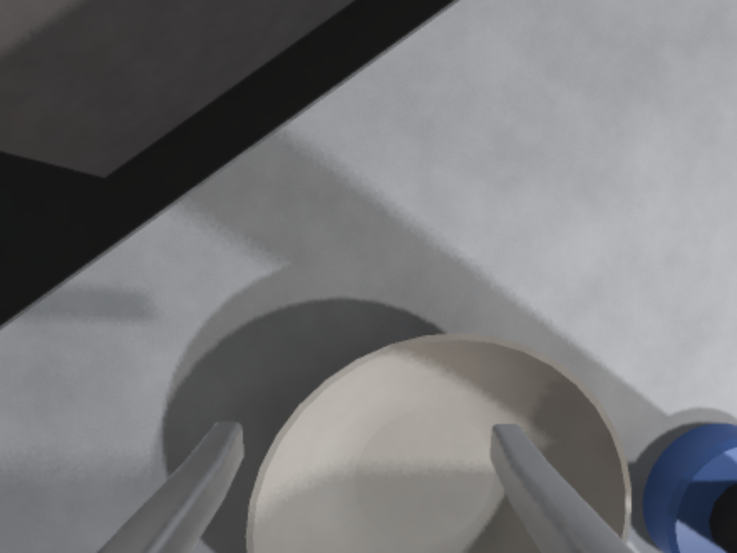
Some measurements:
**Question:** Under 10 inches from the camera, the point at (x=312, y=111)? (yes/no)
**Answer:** yes

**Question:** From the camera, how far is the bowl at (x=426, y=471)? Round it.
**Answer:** 9 inches

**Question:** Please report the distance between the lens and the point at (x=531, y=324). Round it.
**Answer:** 9 inches

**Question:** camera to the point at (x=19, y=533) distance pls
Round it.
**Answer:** 8 inches

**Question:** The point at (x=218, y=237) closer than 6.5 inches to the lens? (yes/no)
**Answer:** no

